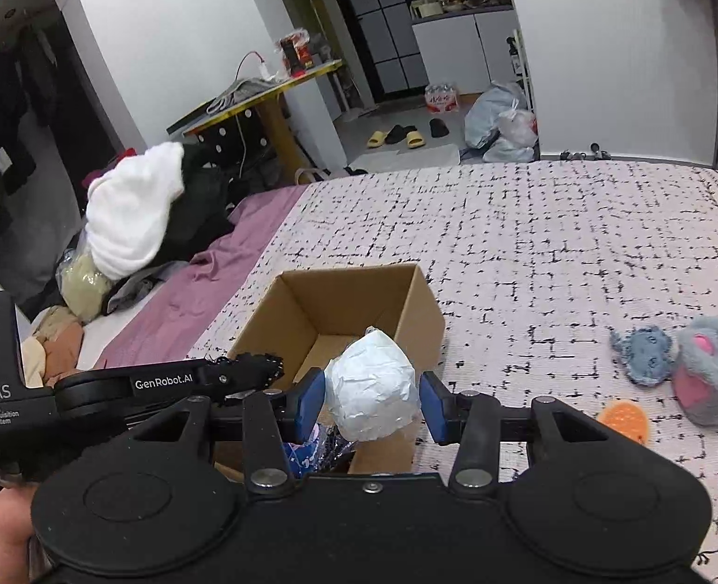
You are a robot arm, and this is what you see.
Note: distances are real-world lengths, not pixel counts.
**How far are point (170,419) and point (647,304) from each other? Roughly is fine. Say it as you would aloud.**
four hundred seven millimetres

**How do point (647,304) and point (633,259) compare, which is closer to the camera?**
point (647,304)

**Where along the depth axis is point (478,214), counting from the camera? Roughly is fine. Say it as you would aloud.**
four hundred ninety-five millimetres

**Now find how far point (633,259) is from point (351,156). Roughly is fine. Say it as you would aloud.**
two thousand forty-eight millimetres

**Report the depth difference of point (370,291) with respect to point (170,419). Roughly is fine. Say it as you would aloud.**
two hundred forty-eight millimetres

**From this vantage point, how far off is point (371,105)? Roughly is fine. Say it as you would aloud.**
three thousand seventy-five millimetres

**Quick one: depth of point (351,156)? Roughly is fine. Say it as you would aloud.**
two thousand one hundred fifty-seven millimetres

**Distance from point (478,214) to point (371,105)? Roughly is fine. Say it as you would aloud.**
three thousand ninety-one millimetres

